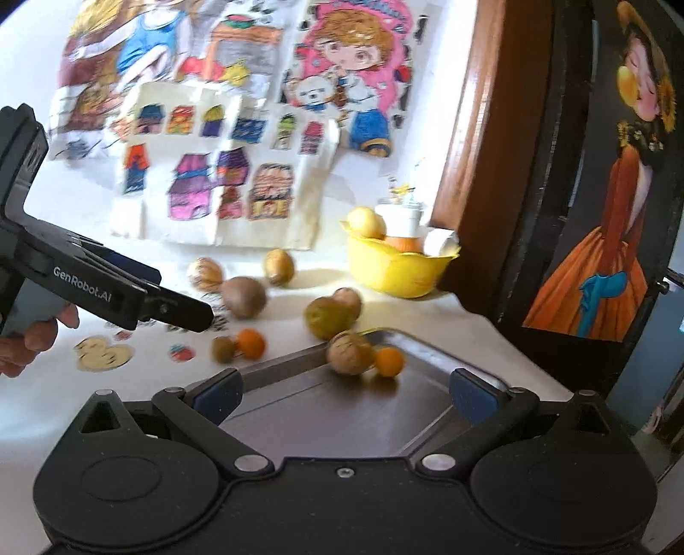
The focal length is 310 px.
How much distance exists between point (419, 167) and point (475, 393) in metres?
0.60

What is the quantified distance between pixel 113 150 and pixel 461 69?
0.66 meters

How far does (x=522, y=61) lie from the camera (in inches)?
18.11

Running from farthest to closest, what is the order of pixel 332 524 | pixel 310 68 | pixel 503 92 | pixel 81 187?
pixel 503 92
pixel 310 68
pixel 81 187
pixel 332 524

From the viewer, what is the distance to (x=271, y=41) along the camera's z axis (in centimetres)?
39.1

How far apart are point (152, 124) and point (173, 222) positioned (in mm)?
166

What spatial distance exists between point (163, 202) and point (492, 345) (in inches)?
22.26

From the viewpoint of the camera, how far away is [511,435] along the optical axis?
65 mm

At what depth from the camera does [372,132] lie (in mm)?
556

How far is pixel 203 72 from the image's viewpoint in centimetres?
37.1

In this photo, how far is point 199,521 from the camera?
0.124 ft

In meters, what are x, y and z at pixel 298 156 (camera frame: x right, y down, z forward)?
(-0.081, -0.239, 0.514)

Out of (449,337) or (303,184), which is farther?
(303,184)

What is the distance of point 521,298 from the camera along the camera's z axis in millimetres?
739

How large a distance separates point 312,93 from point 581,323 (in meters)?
0.96

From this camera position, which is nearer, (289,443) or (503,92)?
(289,443)

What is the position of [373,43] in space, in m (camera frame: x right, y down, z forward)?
(0.053, -0.472, 0.462)

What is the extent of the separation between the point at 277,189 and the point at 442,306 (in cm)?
35.3

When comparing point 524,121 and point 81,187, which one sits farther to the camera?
point 524,121

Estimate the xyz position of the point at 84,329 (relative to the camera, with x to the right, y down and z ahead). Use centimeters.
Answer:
(-30.0, 4.1, 27.5)

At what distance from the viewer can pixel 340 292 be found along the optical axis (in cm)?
43.1

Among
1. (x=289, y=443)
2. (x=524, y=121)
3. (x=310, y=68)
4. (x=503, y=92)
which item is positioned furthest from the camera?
(x=524, y=121)

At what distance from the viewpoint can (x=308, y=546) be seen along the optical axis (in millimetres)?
36
